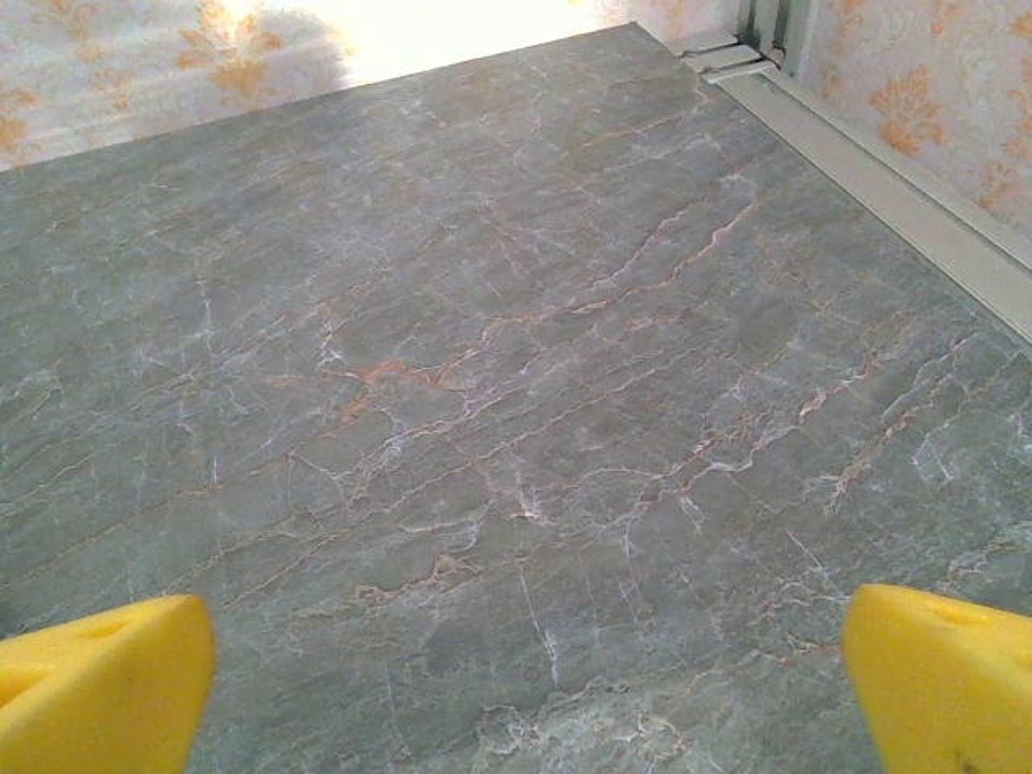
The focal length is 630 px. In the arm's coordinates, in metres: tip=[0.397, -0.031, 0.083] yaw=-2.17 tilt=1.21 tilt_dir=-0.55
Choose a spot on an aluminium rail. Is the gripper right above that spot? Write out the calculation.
Aluminium rail: at (887, 179)
Going straight down, the gripper lands at: (563, 740)
Offset right in the picture ≈ 0.162 m
Offset up in the picture ≈ 0.232 m
Picture right, in the arm's axes = (cos(yaw), sin(yaw)) = (cos(-2.17), sin(-2.17)) = (-0.564, -0.826)
Picture up, in the arm's axes = (-sin(yaw), cos(yaw)) = (0.826, -0.564)
Move = offset right · picture right + offset up · picture up = 0.162 · (-0.564, -0.826) + 0.232 · (0.826, -0.564) = (0.100, -0.265) m
Goal = tip + move = (0.397, -0.031) + (0.100, -0.265) = (0.497, -0.296) m
Distance to move = √(0.100² + (-0.265)²) = 0.283 m
Lined up (within 0.02 m)? 0.283 ≥ 0.02, so no
